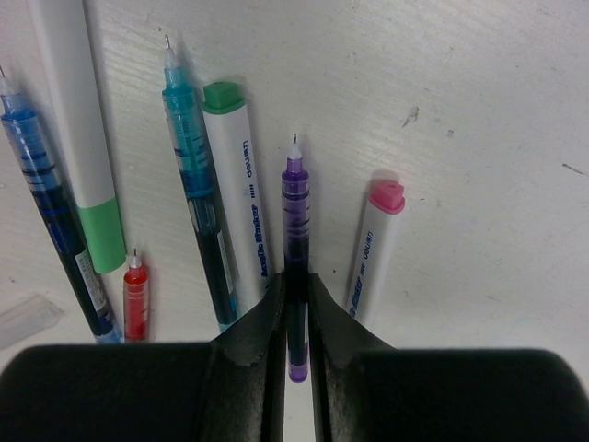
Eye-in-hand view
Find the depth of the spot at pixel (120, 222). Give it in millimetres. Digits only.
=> 134
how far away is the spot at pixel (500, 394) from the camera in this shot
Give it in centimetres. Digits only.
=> 3.1
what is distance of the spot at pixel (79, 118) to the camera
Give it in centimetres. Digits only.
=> 10.8
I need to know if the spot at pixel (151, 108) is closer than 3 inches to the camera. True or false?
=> False.
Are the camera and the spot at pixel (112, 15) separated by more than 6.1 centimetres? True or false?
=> True.
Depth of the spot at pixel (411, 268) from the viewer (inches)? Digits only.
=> 5.9
